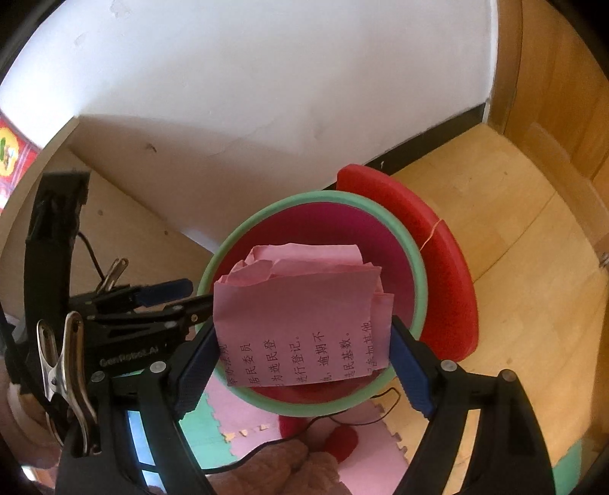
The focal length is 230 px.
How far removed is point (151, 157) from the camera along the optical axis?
39.8 centimetres

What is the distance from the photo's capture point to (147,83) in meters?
0.270

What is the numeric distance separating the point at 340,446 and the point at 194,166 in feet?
2.858

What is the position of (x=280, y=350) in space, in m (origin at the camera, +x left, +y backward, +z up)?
(0.011, -0.097, -0.042)

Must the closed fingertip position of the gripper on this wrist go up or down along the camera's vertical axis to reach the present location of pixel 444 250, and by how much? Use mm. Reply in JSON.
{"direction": "up", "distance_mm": 41}

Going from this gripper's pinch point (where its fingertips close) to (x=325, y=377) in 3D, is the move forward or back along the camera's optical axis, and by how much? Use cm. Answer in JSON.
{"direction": "back", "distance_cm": 3.3}

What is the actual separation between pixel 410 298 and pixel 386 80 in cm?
59.2

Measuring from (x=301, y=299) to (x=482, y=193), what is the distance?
924 mm

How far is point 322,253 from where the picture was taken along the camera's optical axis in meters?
0.115

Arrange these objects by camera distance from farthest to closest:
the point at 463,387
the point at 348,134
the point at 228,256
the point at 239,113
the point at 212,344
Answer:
the point at 348,134 > the point at 239,113 > the point at 228,256 > the point at 212,344 > the point at 463,387

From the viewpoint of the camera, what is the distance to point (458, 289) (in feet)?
0.649

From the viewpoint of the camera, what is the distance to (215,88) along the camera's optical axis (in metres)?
0.352

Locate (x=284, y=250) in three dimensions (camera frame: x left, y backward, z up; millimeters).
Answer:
(11, -118, 2)

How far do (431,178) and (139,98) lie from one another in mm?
909

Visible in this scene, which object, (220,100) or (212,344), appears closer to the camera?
(212,344)

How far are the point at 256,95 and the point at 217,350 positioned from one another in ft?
1.628

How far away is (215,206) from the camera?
603mm

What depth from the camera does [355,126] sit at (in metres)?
0.584

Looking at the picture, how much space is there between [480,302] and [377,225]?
61.5cm

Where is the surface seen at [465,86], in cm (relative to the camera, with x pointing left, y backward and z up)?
(-62.0, -56.4, 65.3)

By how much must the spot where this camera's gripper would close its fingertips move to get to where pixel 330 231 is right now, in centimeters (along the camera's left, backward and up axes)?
(-3.4, -19.7, 6.9)

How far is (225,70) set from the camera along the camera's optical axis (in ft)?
1.076

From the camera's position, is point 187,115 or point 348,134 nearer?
point 187,115

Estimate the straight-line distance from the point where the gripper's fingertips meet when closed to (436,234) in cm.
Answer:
17.4

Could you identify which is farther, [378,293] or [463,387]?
[378,293]

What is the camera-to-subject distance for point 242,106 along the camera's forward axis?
41.2 cm

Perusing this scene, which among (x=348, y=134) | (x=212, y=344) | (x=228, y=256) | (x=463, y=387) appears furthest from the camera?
(x=348, y=134)
